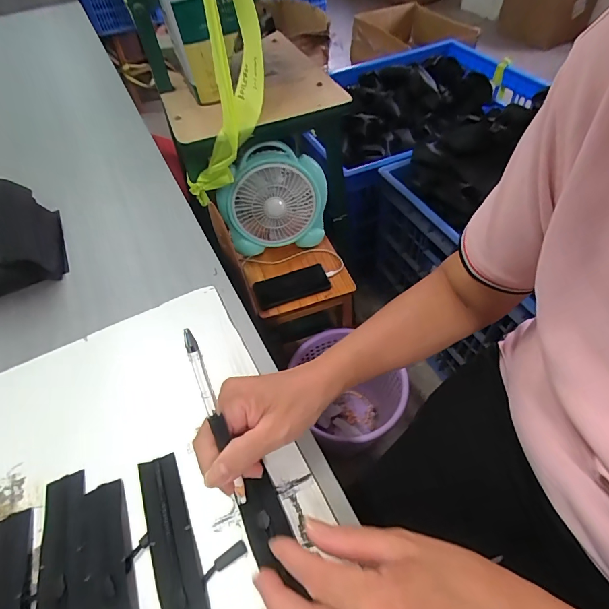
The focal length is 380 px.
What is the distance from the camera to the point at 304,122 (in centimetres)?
73.6

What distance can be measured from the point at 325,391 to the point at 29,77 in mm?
1244

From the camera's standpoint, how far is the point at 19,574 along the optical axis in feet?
0.95

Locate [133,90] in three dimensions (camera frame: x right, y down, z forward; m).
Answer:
(-1.047, -1.306, 2.346)

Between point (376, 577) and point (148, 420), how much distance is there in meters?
0.24

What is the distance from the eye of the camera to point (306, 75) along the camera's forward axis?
81.8 centimetres

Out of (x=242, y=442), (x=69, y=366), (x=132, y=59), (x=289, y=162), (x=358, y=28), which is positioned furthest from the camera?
(x=132, y=59)

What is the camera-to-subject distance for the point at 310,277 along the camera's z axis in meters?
1.06

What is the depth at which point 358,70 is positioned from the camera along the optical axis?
4.580ft

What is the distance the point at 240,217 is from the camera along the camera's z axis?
0.85 m

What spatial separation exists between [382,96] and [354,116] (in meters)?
0.20

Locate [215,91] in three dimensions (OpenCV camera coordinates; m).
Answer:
(-0.166, -0.396, 0.716)

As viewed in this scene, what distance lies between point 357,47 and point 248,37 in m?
1.18

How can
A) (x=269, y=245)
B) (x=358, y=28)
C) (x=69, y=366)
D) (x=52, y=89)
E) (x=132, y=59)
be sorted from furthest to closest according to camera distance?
1. (x=132, y=59)
2. (x=358, y=28)
3. (x=52, y=89)
4. (x=269, y=245)
5. (x=69, y=366)

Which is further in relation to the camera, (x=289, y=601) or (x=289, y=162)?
(x=289, y=162)

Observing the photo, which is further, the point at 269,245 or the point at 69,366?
the point at 269,245

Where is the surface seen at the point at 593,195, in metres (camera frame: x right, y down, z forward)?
(0.170, -0.064, 0.226)

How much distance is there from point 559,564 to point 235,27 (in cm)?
91.1

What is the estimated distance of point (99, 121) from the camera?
0.99 meters

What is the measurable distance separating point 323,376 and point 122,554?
0.664 feet

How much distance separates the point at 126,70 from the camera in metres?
2.14

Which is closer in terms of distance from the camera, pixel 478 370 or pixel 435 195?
pixel 478 370

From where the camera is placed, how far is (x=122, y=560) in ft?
0.94
